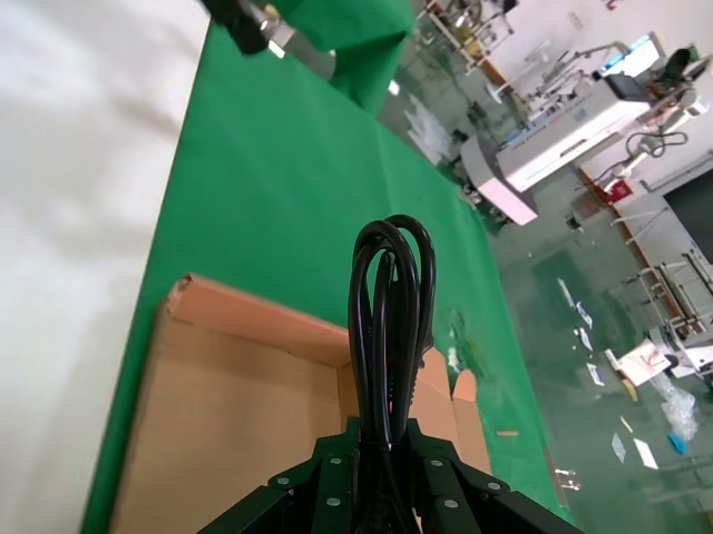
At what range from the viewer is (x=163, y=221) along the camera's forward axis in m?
0.352

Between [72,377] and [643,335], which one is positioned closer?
[72,377]

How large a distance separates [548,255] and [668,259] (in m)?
2.563

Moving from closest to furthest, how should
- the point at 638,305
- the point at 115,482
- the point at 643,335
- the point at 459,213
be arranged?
the point at 115,482 < the point at 459,213 < the point at 643,335 < the point at 638,305

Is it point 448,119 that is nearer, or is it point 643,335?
point 448,119

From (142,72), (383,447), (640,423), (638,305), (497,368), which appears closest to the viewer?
(383,447)

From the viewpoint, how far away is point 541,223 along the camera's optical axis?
167.06 inches

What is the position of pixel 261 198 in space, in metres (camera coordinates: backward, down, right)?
(-0.453, -0.074, -0.101)

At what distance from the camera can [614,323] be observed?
4146mm

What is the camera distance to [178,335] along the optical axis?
0.313 meters

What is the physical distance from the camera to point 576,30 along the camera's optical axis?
15.656ft

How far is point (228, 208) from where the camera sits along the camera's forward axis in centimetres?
41.3

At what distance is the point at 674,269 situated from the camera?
5.264m

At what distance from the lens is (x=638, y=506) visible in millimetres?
2639

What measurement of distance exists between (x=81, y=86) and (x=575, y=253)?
481.3 centimetres

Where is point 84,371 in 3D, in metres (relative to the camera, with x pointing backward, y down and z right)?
(-0.256, 0.060, -0.163)

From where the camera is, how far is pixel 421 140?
3082mm

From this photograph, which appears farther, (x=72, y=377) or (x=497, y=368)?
(x=497, y=368)

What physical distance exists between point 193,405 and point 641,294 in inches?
239.89

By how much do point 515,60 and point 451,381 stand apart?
537.9 centimetres

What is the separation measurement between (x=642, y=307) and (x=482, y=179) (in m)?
3.469

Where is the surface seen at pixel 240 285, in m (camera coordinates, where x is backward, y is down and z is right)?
(-0.379, 0.013, -0.103)

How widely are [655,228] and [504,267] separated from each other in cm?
372.5
